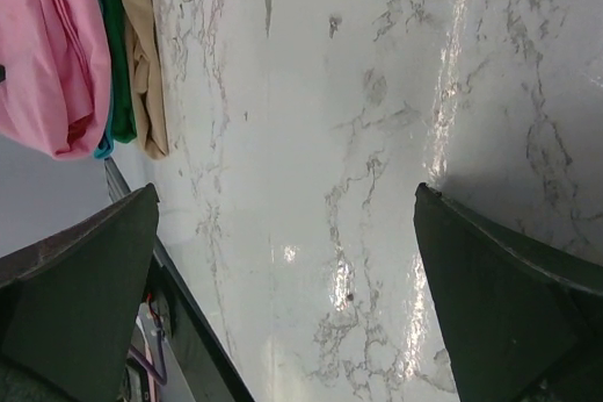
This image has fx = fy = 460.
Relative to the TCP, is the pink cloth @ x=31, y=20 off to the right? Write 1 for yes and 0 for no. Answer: 0
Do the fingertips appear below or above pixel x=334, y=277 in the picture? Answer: above
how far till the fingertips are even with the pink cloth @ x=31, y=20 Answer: 23.7 cm
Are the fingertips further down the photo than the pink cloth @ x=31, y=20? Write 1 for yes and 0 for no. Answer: 1
